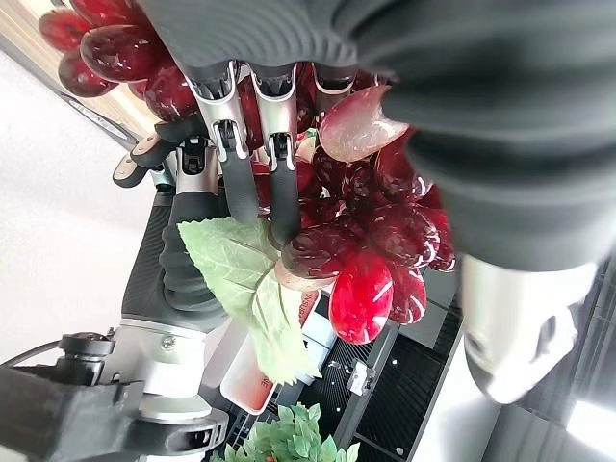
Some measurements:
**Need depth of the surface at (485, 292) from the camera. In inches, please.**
3.2 inches

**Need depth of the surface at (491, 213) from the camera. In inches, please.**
2.4 inches

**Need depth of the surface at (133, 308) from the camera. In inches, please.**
7.8 inches

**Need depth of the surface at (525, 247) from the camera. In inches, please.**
2.5 inches

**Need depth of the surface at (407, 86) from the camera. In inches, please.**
2.3 inches

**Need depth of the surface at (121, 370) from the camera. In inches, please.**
7.1 inches

